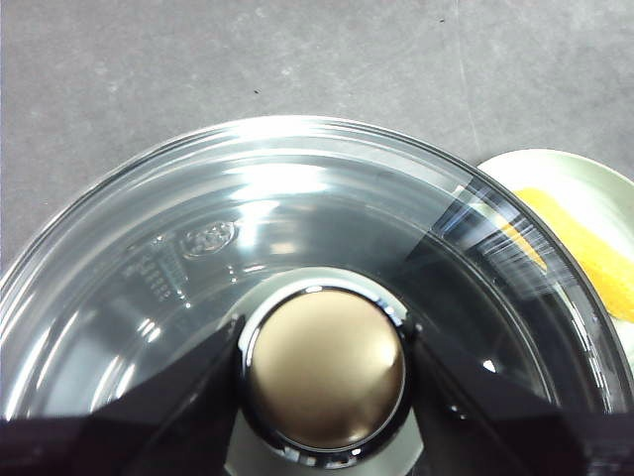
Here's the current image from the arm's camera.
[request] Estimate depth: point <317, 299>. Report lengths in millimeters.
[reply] 109 mm
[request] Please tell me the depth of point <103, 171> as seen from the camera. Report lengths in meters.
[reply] 0.363 m
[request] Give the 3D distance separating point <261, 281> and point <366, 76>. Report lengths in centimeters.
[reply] 31.2 cm
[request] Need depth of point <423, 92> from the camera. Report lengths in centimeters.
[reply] 44.1 cm
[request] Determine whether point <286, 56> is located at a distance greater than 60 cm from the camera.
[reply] no
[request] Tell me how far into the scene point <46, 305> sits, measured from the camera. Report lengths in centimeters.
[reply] 16.1 cm
